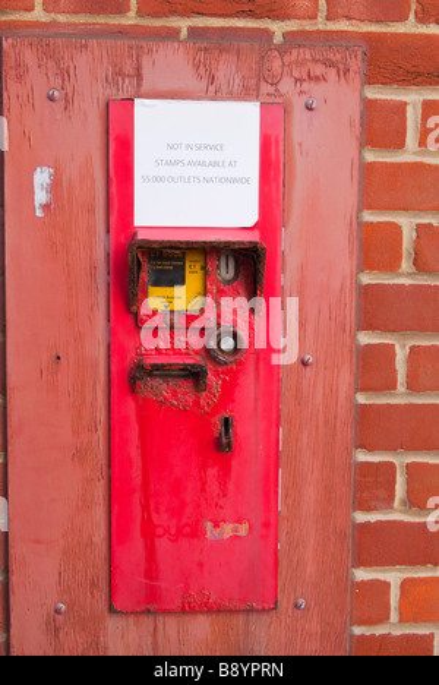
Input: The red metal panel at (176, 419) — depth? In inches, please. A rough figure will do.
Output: about 45 inches
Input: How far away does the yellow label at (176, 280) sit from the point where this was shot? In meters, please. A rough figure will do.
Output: about 1.13 meters
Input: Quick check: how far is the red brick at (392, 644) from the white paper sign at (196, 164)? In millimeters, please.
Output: about 674 millimeters
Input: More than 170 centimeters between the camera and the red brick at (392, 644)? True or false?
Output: false
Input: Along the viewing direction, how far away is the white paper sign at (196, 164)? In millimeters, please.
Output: about 1125 millimeters
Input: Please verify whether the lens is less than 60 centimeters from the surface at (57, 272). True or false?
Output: false
